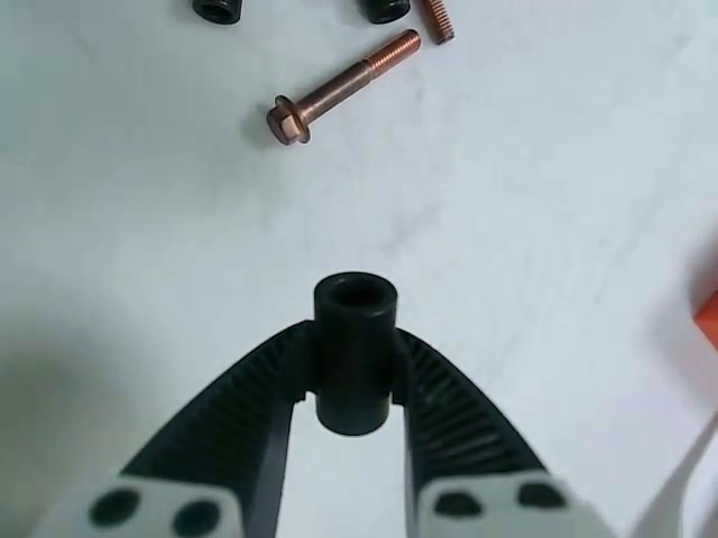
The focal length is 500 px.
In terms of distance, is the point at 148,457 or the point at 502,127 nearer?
the point at 148,457

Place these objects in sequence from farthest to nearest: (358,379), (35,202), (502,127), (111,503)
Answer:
(502,127), (35,202), (358,379), (111,503)

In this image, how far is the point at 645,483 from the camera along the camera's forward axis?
0.254m

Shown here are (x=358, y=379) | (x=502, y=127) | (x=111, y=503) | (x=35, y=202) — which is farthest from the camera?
(x=502, y=127)

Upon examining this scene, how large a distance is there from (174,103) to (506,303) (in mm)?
165

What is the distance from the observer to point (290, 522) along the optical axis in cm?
21.1

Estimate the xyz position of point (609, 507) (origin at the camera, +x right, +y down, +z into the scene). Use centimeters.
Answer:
(11.8, 11.7, 24.9)

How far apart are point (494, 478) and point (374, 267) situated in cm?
14.3

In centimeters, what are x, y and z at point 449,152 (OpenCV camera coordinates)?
(3.6, -5.2, 22.5)

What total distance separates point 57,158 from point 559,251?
0.702 feet

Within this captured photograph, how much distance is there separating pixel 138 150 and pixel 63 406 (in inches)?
3.96

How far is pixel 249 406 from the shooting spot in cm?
10.2

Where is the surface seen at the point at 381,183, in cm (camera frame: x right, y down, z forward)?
(0.6, -3.7, 21.8)

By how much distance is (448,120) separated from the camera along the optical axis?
224 millimetres

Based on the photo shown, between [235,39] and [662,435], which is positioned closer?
[235,39]

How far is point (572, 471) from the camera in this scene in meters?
0.244

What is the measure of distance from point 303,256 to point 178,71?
86 millimetres

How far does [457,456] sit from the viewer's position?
0.088m

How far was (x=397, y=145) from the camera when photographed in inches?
8.63

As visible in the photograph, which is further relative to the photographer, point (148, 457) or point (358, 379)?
point (358, 379)

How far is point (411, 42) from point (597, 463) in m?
0.214

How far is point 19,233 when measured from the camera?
7.31 inches

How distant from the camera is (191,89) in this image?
7.82 inches
